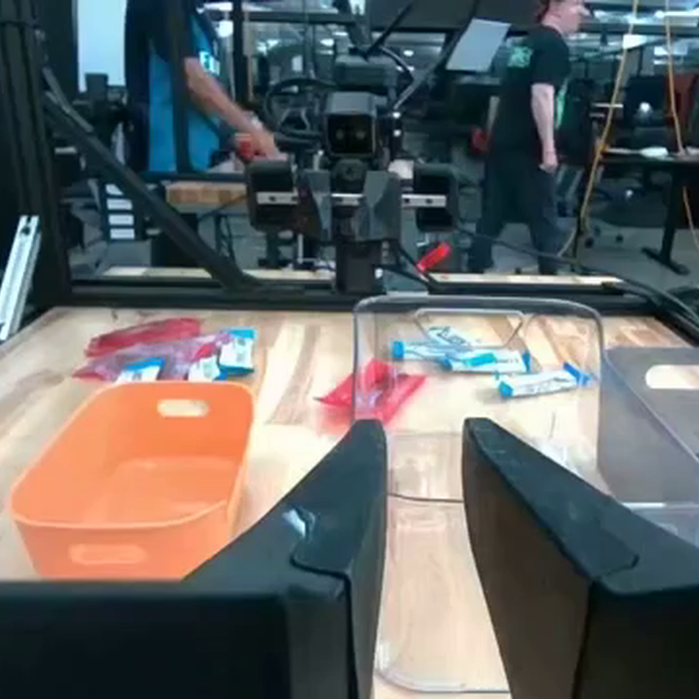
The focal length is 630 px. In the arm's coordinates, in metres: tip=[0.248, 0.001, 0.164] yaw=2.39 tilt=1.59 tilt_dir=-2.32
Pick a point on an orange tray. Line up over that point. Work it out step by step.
Orange tray: at (125, 498)
Going straight down, the gripper lands: below the picture
Offset right in the picture: about -0.160 m
Offset up in the picture: about 0.236 m
Picture right, in the arm's axes = (cos(yaw), sin(yaw)) = (cos(2.39), sin(2.39)) = (-0.731, 0.683)
Picture up, in the arm's axes = (-sin(yaw), cos(yaw)) = (-0.683, -0.731)
Move = offset right * picture right + offset up * picture up = -0.160 * (-0.731, 0.683) + 0.236 * (-0.683, -0.731) = (-0.044, -0.282) m
New position = tip + move = (0.248, 0.001) + (-0.044, -0.282) = (0.204, -0.281) m
Distance to move = sqrt((-0.044)^2 + (-0.282)^2) = 0.285 m
Lined up before the move (within 0.02 m)? 0.285 >= 0.02, so no
